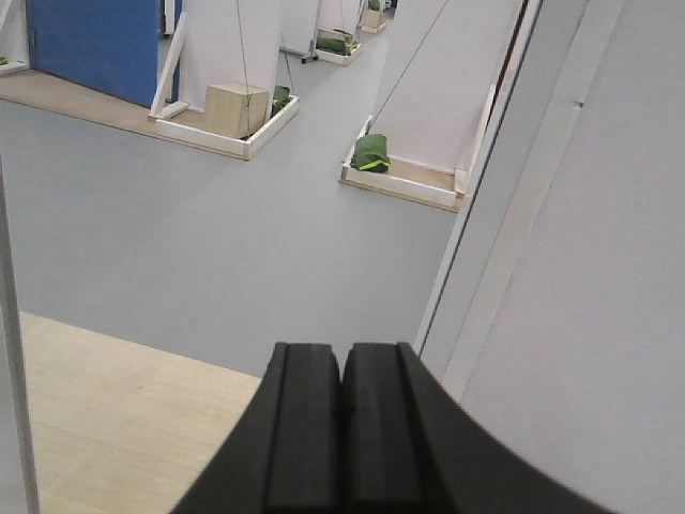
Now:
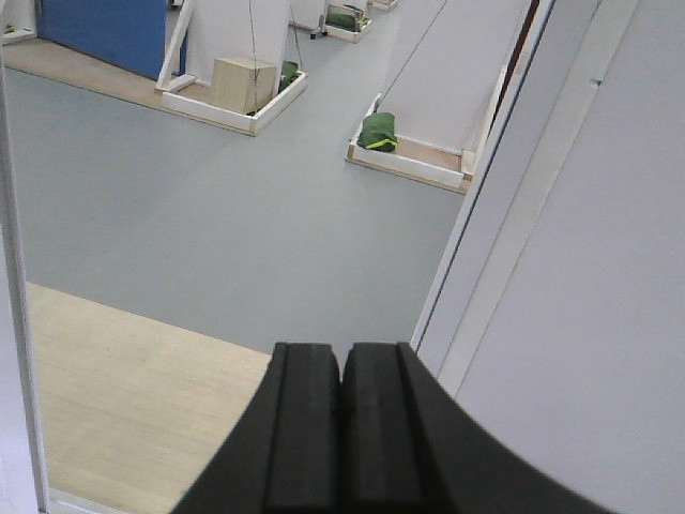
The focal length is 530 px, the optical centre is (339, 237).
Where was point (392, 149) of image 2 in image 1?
[385, 170]
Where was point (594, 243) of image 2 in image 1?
[585, 259]
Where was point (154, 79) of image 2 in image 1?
[147, 107]
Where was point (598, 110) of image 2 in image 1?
[583, 129]
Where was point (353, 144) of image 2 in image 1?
[346, 165]
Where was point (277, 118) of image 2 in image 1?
[270, 142]
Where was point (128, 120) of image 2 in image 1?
[122, 147]
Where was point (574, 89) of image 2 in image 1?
[558, 108]
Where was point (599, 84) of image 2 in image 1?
[582, 106]
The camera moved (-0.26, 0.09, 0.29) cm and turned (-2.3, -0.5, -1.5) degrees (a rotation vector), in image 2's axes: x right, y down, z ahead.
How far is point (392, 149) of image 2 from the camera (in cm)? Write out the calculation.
Same point in image 1: (385, 170)
Lens distortion: small
Corrected for the turn = (385, 170) rotated by (2.3, 0.5, 1.5) degrees = (392, 150)
Disparity in y = 150 - 149 = 1 px, too small to triangulate
Depth by eye ≈ 280.0 cm
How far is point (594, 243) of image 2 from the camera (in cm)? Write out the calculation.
Same point in image 1: (585, 259)
Lens distortion: small
Corrected for the turn = (585, 259) rotated by (2.3, 0.5, 1.5) degrees = (590, 244)
Disparity in x = 590 - 594 = -4 px, too small to triangulate
Depth by eye ≈ 51.8 cm
